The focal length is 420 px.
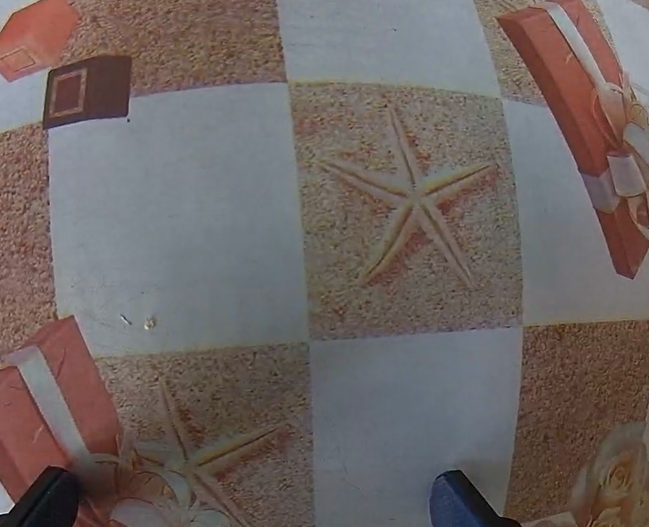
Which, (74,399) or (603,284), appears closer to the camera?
(74,399)

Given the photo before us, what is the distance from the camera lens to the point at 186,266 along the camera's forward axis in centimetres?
11.2

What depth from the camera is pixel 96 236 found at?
108 millimetres

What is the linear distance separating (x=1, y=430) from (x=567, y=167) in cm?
21.5

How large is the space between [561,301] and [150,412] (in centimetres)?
13.9

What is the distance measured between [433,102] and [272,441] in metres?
0.116

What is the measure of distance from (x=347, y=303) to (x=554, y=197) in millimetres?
84

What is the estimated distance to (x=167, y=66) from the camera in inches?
4.42

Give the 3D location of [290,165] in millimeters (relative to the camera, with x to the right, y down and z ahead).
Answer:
(-9, -28, 117)

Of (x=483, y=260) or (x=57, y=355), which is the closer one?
(x=57, y=355)

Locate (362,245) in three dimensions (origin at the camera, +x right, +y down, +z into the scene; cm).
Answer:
(1.1, -0.5, 12.0)

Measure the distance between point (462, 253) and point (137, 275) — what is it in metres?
0.096

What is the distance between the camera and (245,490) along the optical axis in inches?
4.41

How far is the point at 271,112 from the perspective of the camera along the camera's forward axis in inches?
4.60

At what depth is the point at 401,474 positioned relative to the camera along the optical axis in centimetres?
12.0

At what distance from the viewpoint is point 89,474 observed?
104 millimetres

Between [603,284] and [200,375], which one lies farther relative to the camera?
[603,284]

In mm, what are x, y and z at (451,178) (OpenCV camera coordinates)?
(39, -27, 125)

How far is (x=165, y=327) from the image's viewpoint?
0.110m

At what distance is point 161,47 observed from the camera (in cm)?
11.2

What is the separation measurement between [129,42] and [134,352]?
0.098 metres
